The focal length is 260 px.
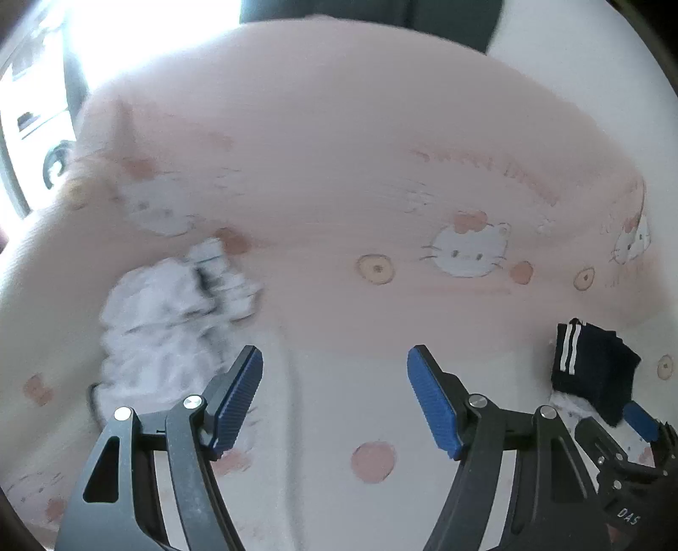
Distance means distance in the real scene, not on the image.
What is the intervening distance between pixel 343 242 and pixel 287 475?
1.291ft

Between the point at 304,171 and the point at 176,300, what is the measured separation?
0.274m

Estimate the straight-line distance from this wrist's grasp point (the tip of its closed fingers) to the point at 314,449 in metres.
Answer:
0.243

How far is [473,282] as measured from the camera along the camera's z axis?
19.12 inches

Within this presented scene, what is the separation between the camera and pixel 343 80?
0.274 metres

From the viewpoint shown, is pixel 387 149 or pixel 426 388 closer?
pixel 426 388

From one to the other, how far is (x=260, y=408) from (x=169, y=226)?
37.4 centimetres

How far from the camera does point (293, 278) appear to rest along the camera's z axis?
1.515 ft

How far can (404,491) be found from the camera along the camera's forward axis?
25.2 centimetres

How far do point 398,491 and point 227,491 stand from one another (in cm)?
22.3

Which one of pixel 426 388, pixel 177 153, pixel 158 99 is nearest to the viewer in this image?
pixel 426 388

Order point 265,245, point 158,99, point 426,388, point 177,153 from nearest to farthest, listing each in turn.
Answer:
point 426,388 < point 158,99 < point 177,153 < point 265,245

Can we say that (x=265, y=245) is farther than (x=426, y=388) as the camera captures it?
Yes

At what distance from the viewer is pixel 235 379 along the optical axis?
0.291 ft

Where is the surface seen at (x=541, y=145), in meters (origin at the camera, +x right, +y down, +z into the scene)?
(0.340, -0.226, 0.291)

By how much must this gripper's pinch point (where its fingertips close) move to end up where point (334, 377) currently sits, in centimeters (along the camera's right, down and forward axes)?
(-0.4, 10.3, 22.6)

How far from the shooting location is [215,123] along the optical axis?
314 mm

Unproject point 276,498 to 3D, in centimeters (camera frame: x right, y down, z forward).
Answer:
(-7.6, 27.4, 23.8)

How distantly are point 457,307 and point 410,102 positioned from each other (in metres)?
0.357

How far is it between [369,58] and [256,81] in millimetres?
156

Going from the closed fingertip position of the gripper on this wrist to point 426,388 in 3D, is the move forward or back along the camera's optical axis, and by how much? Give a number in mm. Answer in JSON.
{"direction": "back", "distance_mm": 38}

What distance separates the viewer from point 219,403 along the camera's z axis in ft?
0.244

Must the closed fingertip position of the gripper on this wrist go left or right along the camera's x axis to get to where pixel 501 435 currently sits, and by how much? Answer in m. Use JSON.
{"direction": "right", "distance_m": 0.048}

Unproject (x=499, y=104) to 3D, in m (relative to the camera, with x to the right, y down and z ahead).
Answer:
(0.239, -0.259, 0.264)

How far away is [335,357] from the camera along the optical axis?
37.5 cm

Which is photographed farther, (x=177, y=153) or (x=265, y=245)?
(x=265, y=245)

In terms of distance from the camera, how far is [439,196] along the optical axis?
0.398m
